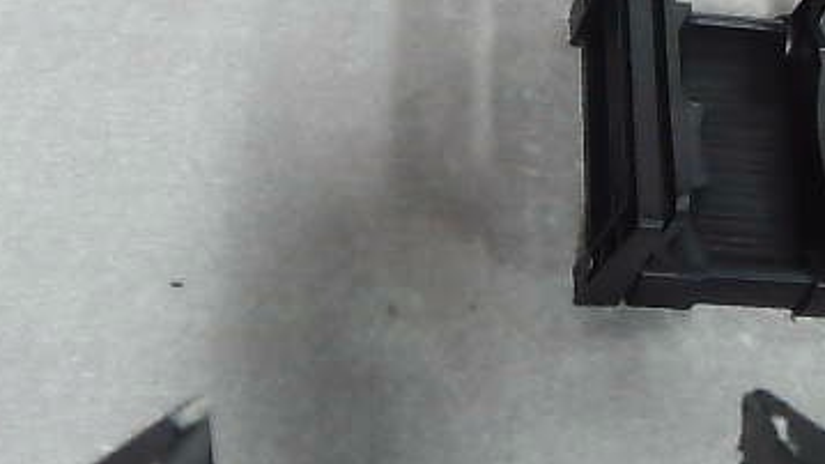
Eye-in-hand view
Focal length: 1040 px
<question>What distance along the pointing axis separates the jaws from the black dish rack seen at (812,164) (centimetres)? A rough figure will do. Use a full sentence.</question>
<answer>Depth-wise, along the approach, the black dish rack seen at (812,164) lies in front of the fingers by 26 centimetres.</answer>
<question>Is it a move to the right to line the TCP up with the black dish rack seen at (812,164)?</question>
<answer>Yep</answer>
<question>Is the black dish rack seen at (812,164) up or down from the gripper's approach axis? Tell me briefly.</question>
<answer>It's down in the gripper's frame.</answer>
